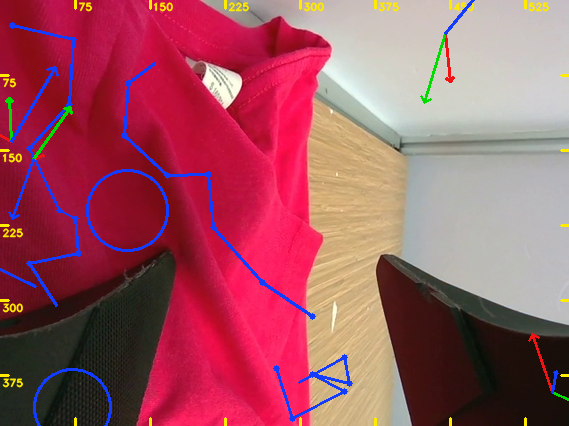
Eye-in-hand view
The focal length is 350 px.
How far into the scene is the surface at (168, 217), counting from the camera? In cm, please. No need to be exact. 13 centimeters.
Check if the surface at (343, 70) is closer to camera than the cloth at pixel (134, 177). Nope.
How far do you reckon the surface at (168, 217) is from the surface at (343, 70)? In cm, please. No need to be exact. 23 centimeters.
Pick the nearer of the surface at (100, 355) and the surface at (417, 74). The surface at (100, 355).
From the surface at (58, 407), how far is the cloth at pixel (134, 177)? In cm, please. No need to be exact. 8 centimeters.
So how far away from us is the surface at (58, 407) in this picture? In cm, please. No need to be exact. 7 centimeters.
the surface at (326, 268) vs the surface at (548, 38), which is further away The surface at (326, 268).
